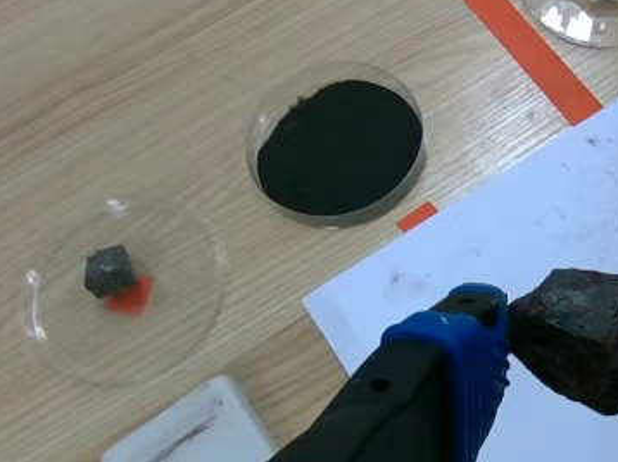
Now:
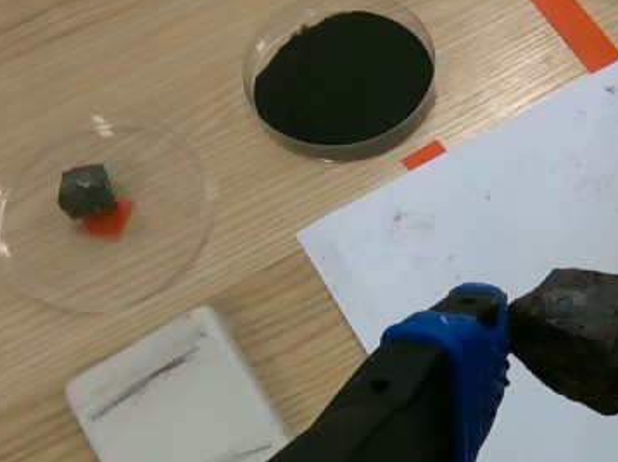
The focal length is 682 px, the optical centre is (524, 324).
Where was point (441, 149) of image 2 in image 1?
[433, 209]
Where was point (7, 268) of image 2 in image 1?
[43, 346]
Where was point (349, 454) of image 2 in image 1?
on the gripper
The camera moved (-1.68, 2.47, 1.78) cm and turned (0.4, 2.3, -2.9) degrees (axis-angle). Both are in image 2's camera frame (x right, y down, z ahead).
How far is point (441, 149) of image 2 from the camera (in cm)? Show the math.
Same point in image 1: (433, 209)
Lens distortion: small
With the camera's turn undone = (433, 209) rotated by (-0.4, -2.3, 2.9) degrees = (411, 208)
Parallax in y = 208 - 149 = 59 px
Pixels from centre = 208 - 324 = -116 px
Depth = (focal length × move down - pixels from centre × move ahead) / parallax = (682 × 2.47 - (-116) × 1.78) / 59 = (1684.54 - (-206.48)) / 59 = 1891.02 / 59 = 32.1 cm
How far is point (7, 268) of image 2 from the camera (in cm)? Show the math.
Same point in image 1: (43, 346)
Lens distortion: too large to triangulate
Depth ≈ 28.4 cm
